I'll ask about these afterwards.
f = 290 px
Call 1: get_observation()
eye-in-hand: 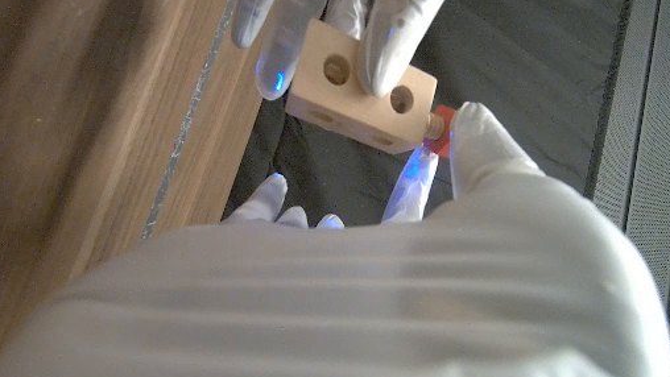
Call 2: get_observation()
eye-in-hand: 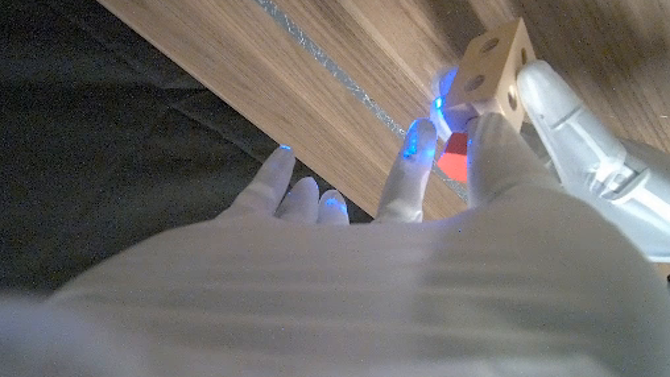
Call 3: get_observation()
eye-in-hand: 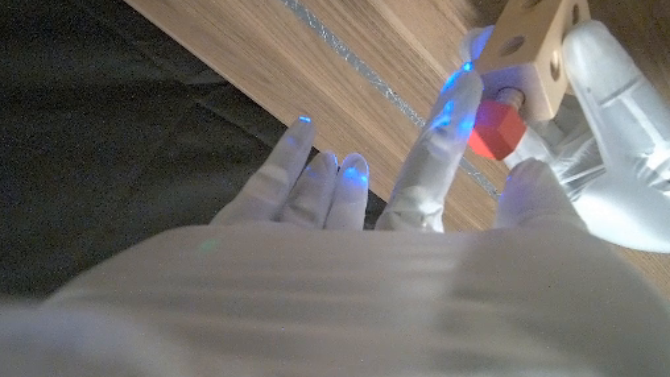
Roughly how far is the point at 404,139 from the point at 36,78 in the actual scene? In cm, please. 52.5 cm
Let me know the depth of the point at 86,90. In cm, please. 46.5 cm
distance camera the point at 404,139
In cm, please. 44.4 cm
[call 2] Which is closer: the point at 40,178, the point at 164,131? The point at 40,178
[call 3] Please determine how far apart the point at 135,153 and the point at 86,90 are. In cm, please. 10.2 cm
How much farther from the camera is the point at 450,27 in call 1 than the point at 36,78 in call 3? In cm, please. 24.3 cm
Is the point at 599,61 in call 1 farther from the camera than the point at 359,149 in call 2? Yes
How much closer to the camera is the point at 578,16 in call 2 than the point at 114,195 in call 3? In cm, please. 24.2 cm
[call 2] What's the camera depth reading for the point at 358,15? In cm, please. 30.5 cm
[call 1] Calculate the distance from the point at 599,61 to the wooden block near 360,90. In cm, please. 98.6 cm
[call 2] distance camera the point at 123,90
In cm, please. 49.6 cm
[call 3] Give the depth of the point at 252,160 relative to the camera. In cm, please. 55.8 cm
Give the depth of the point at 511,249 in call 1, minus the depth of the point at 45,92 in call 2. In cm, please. -38.6 cm
